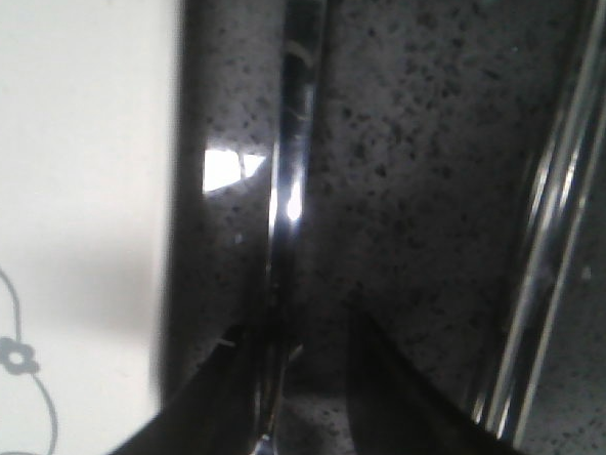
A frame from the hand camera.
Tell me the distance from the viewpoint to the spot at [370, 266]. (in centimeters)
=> Its depth is about 11.9 cm.
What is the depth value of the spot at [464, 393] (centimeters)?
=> 12.9 cm from the camera.
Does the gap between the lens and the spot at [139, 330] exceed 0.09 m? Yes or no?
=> yes
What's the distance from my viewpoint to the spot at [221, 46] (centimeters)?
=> 10.4 cm.
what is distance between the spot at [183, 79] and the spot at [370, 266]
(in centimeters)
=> About 5.9 cm, straight-line.
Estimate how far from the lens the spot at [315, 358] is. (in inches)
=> About 5.0 in from the camera.
